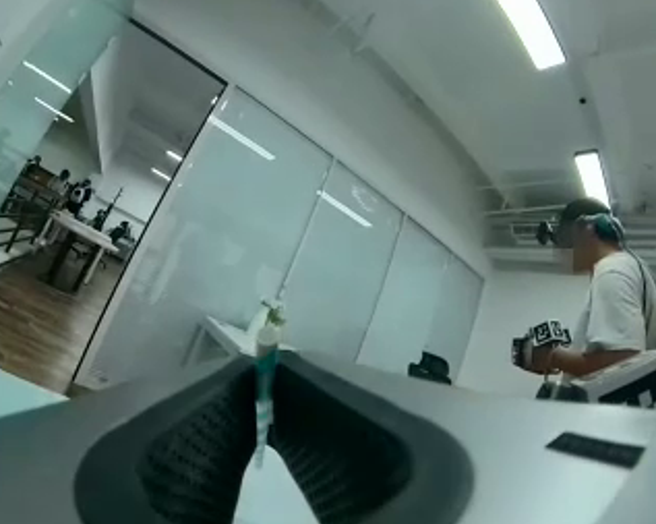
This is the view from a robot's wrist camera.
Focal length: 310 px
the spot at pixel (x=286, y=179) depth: 234.9cm
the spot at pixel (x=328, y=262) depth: 269.6cm
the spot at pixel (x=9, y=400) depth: 29.5cm
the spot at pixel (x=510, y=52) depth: 209.4cm
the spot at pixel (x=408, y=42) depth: 230.8cm
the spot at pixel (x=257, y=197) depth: 220.8cm
